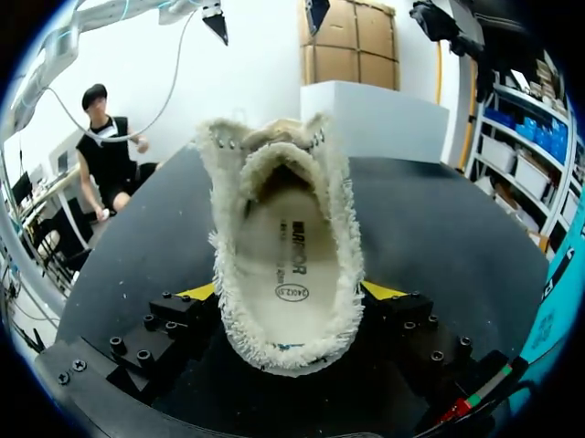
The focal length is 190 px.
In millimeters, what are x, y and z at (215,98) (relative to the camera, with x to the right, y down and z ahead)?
(-591, -906, 1198)

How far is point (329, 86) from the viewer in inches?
11.01

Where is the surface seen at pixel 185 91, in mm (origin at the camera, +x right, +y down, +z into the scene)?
(-842, -979, 1114)

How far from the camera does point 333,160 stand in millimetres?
96

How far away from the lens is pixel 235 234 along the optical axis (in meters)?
0.103

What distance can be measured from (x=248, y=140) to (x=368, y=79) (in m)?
1.510

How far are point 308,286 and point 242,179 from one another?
0.075 m

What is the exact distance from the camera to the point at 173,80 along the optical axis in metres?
1.030

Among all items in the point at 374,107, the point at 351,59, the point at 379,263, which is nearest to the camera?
the point at 379,263

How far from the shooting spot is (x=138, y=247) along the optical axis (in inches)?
5.96

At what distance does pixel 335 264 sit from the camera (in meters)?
0.110

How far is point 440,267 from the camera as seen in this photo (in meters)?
0.128

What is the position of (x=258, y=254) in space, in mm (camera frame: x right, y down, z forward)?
(-21, 23, 116)

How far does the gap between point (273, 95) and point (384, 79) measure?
891mm

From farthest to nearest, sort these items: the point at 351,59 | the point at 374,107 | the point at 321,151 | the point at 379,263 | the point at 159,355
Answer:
the point at 351,59 → the point at 374,107 → the point at 379,263 → the point at 321,151 → the point at 159,355

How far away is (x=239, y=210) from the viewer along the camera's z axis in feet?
0.394

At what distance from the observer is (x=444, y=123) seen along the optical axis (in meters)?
0.298

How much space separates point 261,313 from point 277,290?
1.7 cm

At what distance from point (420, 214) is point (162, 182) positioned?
393 millimetres

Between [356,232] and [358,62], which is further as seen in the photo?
[358,62]

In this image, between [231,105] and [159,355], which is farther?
[231,105]

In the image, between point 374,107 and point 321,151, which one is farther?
point 374,107

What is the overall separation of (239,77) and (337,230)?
153.7cm
